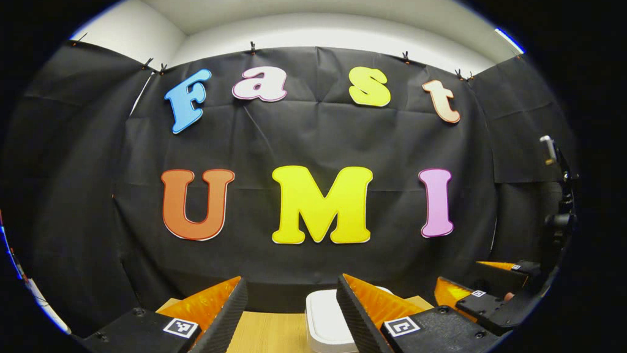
the black cloth wall at column 310, row 149 z distance from camera: 66.5 centimetres
proximity winner the surface at column 146, row 144 vs the surface at column 412, row 70: The surface at column 146, row 144
3D dist the surface at column 239, row 264 to the black cloth wall at column 310, row 149: 50.1 centimetres
the surface at column 159, row 238 camera distance: 51.6 centimetres
the surface at column 446, row 108 depth (from camera): 70.9 centimetres
the surface at column 354, row 233 observed depth: 60.8 centimetres
